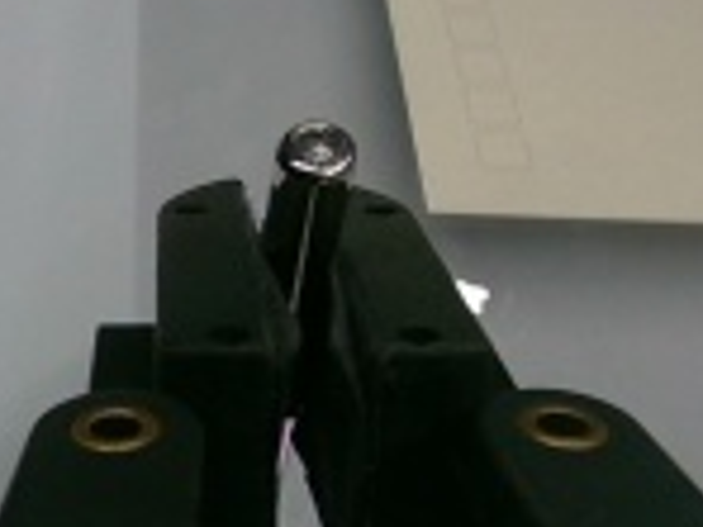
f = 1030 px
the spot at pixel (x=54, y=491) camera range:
6.6 centimetres
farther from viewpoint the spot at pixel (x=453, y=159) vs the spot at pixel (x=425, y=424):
the spot at pixel (x=453, y=159)
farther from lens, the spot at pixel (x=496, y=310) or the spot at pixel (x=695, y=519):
the spot at pixel (x=496, y=310)
